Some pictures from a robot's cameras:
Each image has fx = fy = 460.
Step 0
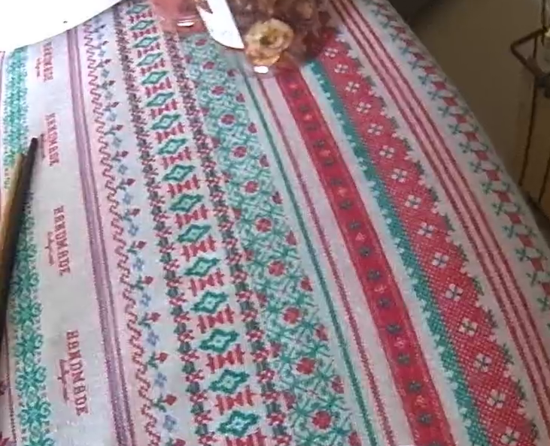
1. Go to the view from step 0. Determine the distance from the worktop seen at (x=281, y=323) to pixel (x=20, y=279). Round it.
5 inches.
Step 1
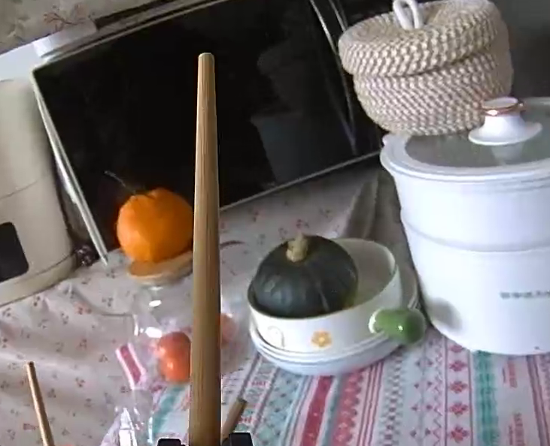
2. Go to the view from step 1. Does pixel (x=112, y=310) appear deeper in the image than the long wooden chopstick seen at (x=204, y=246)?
Yes.
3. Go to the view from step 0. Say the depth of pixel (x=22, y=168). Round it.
12 inches.
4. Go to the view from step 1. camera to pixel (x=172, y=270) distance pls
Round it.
21 inches.
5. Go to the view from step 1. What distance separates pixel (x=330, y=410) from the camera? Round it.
18 inches.
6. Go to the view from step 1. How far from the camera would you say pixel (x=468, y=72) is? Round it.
18 inches.
